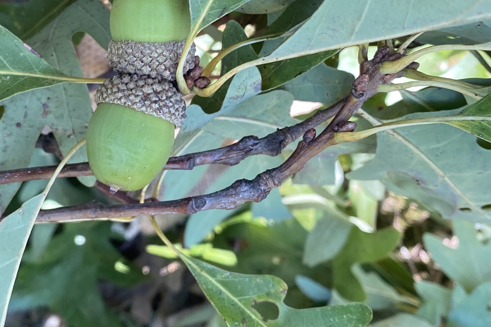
Please estimate how far the spot at pixel (x=431, y=165) lies from the scaly acorn cap @ (x=143, y=96). Answer in inches. Roughly is fine. Tell me briefly. Answer: About 3 inches apart.
For my depth test, please say which of the spot at pixel (x=329, y=27) and the scaly acorn cap @ (x=143, y=96) is the farther object. Tell me briefly. Answer: The scaly acorn cap @ (x=143, y=96) lies farther out.
Which one's further back, the spot at pixel (x=431, y=165) or the spot at pixel (x=113, y=127)? Tell me briefly. Answer: Looks like the spot at pixel (x=431, y=165).
